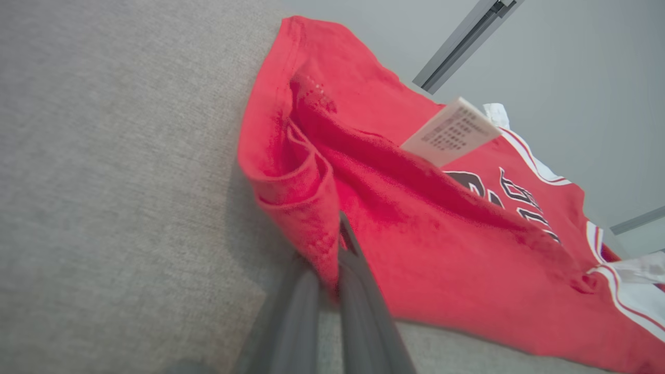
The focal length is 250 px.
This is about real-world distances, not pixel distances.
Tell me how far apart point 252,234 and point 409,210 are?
2.98 inches

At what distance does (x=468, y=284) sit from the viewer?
0.415 ft

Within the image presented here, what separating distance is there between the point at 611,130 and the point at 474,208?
2.703ft

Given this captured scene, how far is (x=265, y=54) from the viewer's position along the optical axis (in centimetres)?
17.1

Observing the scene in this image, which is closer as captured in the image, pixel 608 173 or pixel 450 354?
pixel 450 354

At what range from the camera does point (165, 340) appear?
7.2 centimetres

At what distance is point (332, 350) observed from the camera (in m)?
0.092

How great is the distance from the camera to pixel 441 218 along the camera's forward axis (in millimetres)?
136

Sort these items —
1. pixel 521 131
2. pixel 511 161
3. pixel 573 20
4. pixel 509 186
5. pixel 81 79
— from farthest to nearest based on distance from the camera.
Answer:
pixel 521 131, pixel 573 20, pixel 511 161, pixel 509 186, pixel 81 79

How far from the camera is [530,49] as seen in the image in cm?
51.6

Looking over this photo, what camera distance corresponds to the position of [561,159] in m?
0.704

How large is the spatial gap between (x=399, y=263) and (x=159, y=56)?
0.155 meters

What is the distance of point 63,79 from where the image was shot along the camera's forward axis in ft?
0.309

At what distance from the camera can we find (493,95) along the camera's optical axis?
1.956 ft

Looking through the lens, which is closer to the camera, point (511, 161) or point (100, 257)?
point (100, 257)

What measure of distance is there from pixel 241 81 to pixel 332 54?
0.082 m

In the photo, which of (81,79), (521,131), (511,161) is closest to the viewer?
(81,79)

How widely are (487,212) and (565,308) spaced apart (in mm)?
89

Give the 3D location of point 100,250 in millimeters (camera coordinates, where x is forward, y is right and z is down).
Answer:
(74, -71, 16)

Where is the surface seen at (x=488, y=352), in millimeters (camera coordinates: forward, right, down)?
(127, 79, 79)

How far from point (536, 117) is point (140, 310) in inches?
32.51

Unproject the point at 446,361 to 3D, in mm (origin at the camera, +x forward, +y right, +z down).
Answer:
(113, 51, 75)

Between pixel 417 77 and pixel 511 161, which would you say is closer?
pixel 511 161
